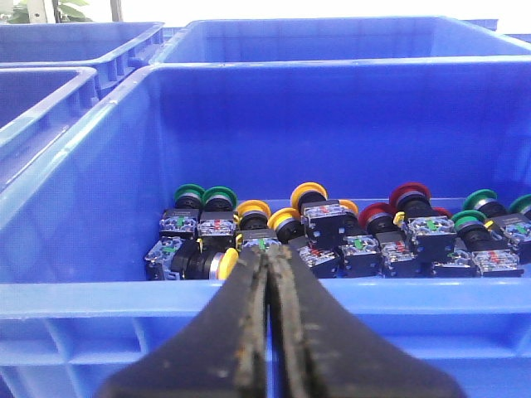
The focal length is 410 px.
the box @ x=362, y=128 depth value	431 mm.
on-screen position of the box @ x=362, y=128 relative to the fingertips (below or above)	Above.
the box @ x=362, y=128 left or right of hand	Right.
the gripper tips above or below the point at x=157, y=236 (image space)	Below.
